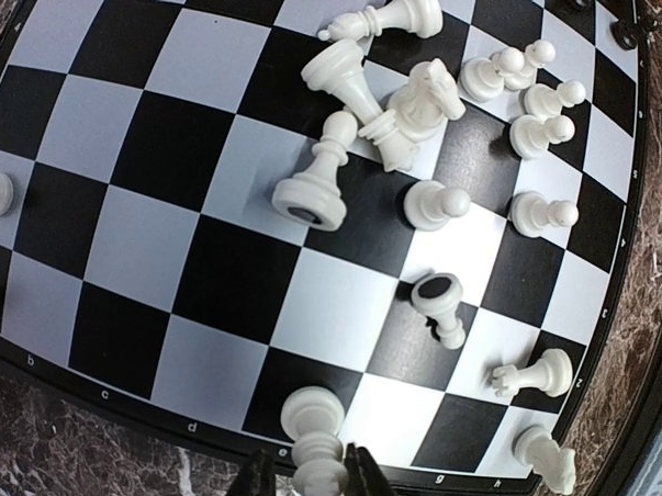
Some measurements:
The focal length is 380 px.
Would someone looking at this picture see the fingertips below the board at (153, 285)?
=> yes
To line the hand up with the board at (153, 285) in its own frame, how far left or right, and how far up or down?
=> left: 4.7 cm; up: 3.7 cm
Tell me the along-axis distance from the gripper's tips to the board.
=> roughly 3.3 cm
